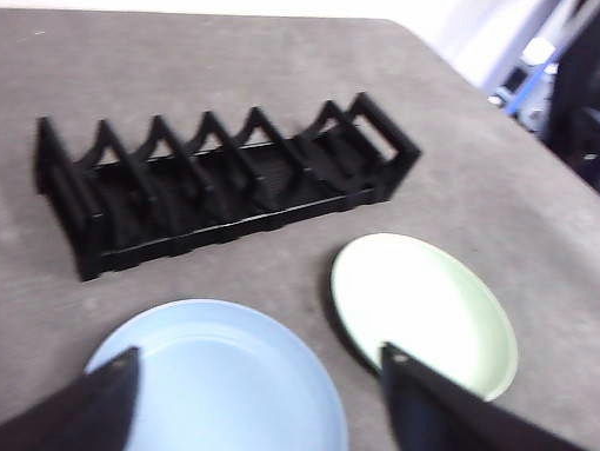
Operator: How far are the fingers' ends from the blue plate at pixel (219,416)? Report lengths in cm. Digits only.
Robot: 29
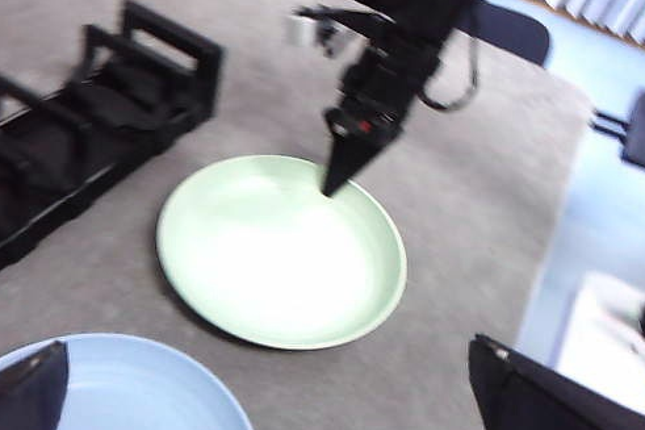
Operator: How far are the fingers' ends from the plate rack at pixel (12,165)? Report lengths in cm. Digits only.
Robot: 34
